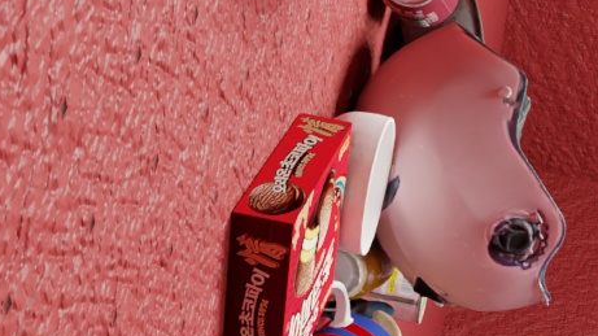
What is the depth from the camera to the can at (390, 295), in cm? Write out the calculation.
Edges: (383, 281), (422, 323)
Real span across the view ≈ 6.0 cm
Span in pixels = sqrt((422 - 383)^2 + (323 - 281)^2) = 57 px
Focal length ≈ 1190 px
Depth = focal length * real span / span in pixels = 1190 * 6.0 / 57 = 125.3 cm
